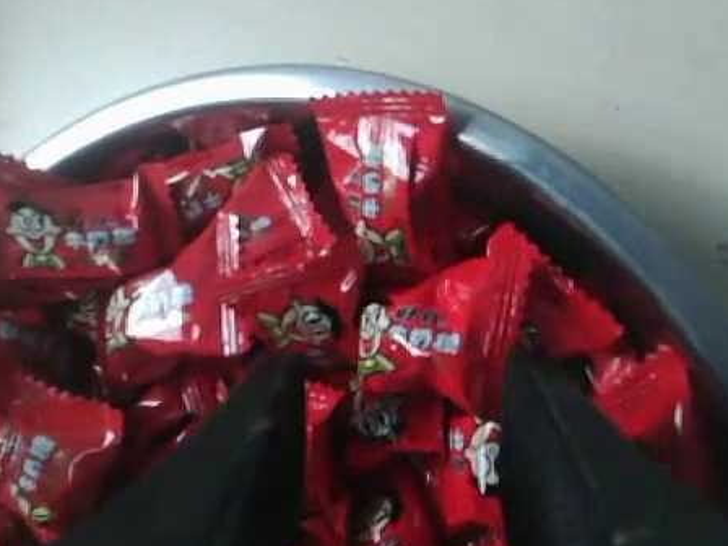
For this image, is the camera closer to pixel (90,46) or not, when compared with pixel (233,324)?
No
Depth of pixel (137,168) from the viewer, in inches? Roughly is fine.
7 inches
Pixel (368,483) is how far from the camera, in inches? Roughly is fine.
7 inches
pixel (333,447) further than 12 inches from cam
No
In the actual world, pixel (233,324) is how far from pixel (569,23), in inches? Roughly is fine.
4 inches
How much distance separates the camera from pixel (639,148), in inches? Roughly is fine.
7 inches
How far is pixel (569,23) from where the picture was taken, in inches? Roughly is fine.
7 inches
